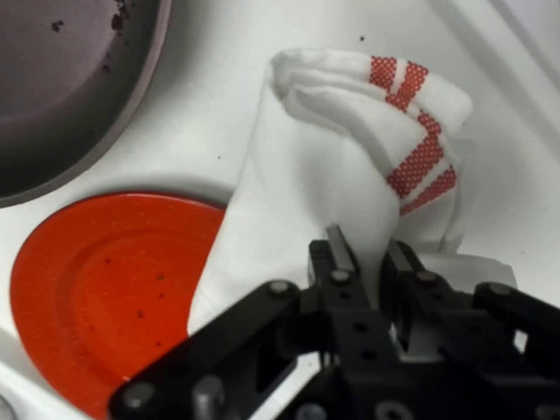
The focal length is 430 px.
From where the picture was taken, the white towel seen at <300, 186> is about 156mm away.
Measured from the camera, the red plate seen at <107, 291> is 343mm away.
Along the camera's viewing axis, the spot at <287, 48> is 255mm out.
From the viewpoint of this photo, the spot at <381, 66> is 156mm away.
From the red plate seen at <107, 291> to the white towel seen at <300, 186> it is 248mm.
A string stretched from the spot at <392, 177> to the spot at <549, 188> would measure 169mm.
Straight-line distance, the spot at <145, 165> to the spot at <92, 378>: 214mm.
Along the camera's viewing axis, the spot at <92, 378> is 381mm out.
